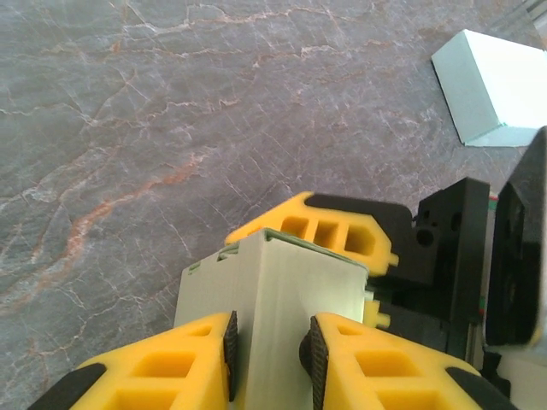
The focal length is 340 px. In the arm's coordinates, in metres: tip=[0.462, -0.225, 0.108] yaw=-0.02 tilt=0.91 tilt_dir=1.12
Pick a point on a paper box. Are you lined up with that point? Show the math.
Paper box: pixel (282, 299)
Spot straight below the gripper: (189, 330)
Offset right in the image ≈ 0.000 m
Offset up in the image ≈ 0.008 m
Image right, in the arm's axes = (cos(yaw), sin(yaw)) = (cos(-0.02), sin(-0.02)) = (1.000, -0.020)
Image up, in the arm's axes = (-sin(yaw), cos(yaw)) = (0.020, 1.000)
Move = offset right × image right + offset up × image up = 0.000 × (1.000, -0.020) + 0.008 × (0.020, 1.000) = (0.000, 0.008) m
Target = tip + move = (0.462, -0.225) + (0.000, 0.008) = (0.462, -0.217) m
Length of the move = √(0.000² + 0.008²) = 0.008 m
Lined up (within 0.02 m)? 0.008 < 0.02, so yes
